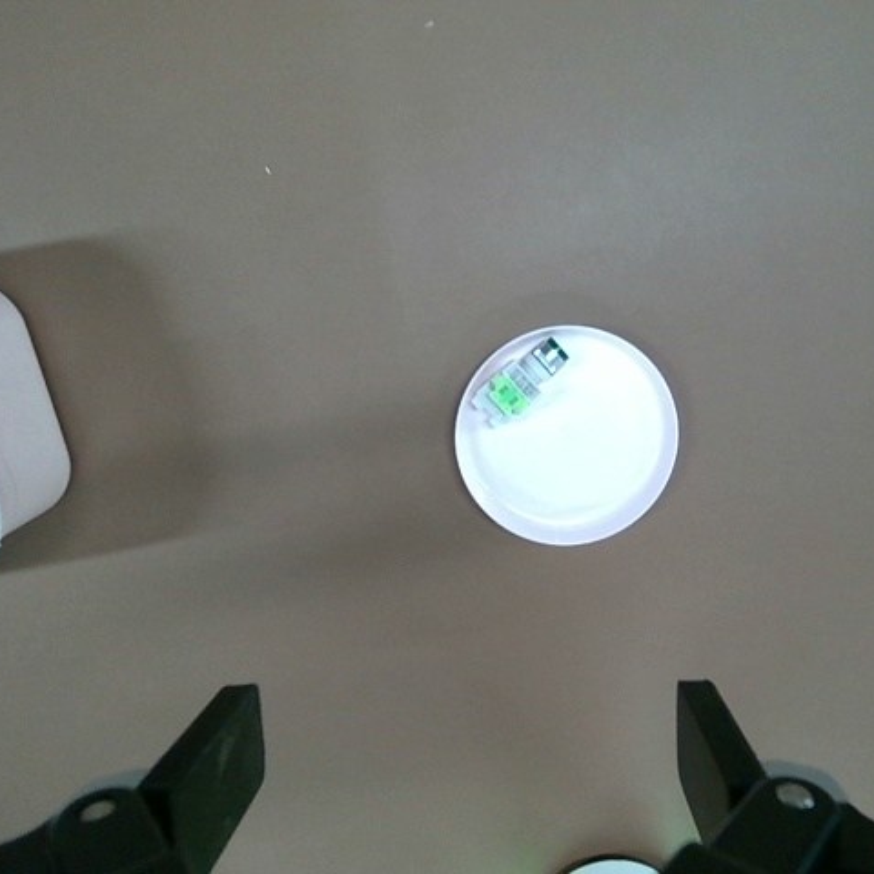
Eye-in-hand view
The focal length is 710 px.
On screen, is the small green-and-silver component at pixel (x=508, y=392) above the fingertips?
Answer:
Yes.
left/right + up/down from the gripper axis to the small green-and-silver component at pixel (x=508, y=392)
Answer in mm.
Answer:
You'd move 9 mm to the right and 51 mm up.
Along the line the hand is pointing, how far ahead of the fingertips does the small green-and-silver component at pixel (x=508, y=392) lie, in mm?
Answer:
405 mm or so.
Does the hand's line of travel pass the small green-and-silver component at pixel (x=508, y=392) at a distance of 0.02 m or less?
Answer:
no
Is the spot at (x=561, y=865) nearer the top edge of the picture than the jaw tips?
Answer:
No.
